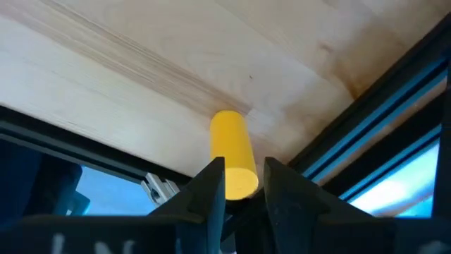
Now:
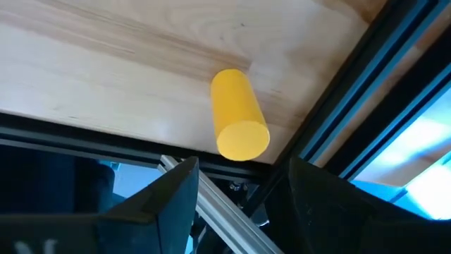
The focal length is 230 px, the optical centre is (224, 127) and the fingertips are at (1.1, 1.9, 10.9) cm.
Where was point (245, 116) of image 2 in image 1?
[239, 161]
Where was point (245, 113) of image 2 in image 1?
[240, 157]
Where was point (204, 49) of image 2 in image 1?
[212, 89]
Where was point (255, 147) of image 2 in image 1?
[243, 189]
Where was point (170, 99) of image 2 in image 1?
[170, 125]
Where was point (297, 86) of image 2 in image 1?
[285, 135]
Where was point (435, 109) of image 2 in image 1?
[400, 174]
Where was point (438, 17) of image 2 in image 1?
[410, 106]
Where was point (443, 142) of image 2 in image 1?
[401, 204]
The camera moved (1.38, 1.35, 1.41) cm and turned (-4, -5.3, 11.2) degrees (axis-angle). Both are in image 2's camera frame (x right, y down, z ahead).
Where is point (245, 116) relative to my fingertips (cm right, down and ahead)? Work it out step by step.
In image 1: (239, 161)
Lens distortion: small
With the camera's turn undone = (239, 161) rotated by (4, 5.3, -11.2) degrees = (265, 139)
Shift in y = 139 - 116 = 23 px
Pixels from centre = 139 - 127 = 12 px
Depth = (focal length · move down - pixels from centre · move ahead) / shift = (230 · 1.35 - 12 · 1.41) / 23 = (310.5 - 16.92) / 23 = 293.58 / 23 = 12.8 cm
Right of the camera = (x - centre x) · depth / focal length = (245 - 224) · 12.8 / 230 = 1.2 cm
Down from the camera = (y - centre y) · depth / focal length = (116 - 127) · 12.8 / 230 = -0.6 cm
Offset = (right, down, depth) - fingertips = (1.2, -0.6, 12.8) - (1.1, 1.9, 10.9) = (0.1, -2.5, 1.9) cm
Would the fingertips close on that exact spot? no
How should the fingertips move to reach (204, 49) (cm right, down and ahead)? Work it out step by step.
In image 1: (212, 89)
Lens distortion: small
With the camera's turn undone = (212, 89) rotated by (4, 5.3, -11.2) degrees = (224, 73)
Shift in y = 73 - 49 = 24 px
Pixels from centre = 73 - 127 = -54 px
Depth = (focal length · move down - pixels from centre · move ahead) / shift = (230 · 1.35 - (-54) · 1.41) / 24 = (310.5 - (-76.14)) / 24 = 386.64 / 24 = 16.1 cm
Right of the camera = (x - centre x) · depth / focal length = (204 - 224) · 16.1 / 230 = -1.4 cm
Down from the camera = (y - centre y) · depth / focal length = (49 - 127) · 16.1 / 230 = -5.5 cm
Offset = (right, down, depth) - fingertips = (-1.4, -5.5, 16.1) - (1.1, 1.9, 10.9) = (-2.5, -7.4, 5.2) cm
Would the fingertips close on that exact spot? no
